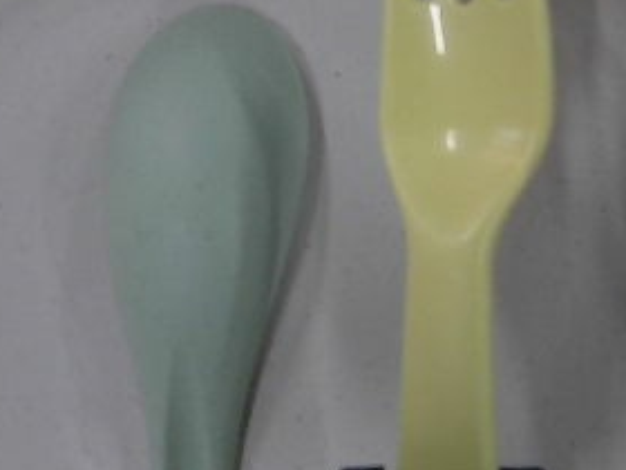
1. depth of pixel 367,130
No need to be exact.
Roughly 7 inches
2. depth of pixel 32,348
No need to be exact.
Roughly 8 inches
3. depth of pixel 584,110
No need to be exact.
Roughly 7 inches
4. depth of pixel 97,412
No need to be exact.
Roughly 8 inches
